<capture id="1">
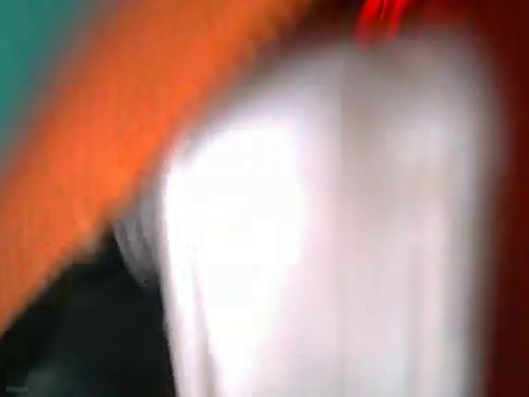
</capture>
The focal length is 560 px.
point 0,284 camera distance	2 inches
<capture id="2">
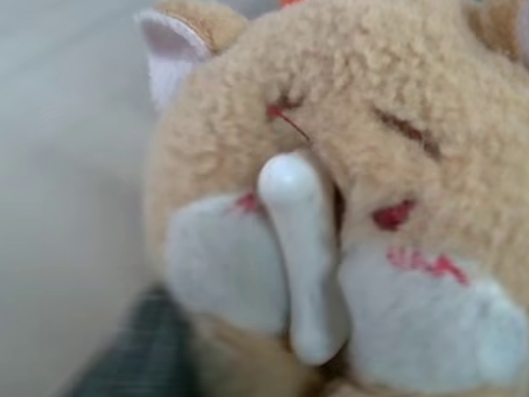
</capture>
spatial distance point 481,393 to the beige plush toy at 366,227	1 inch
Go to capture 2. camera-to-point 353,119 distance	3 inches
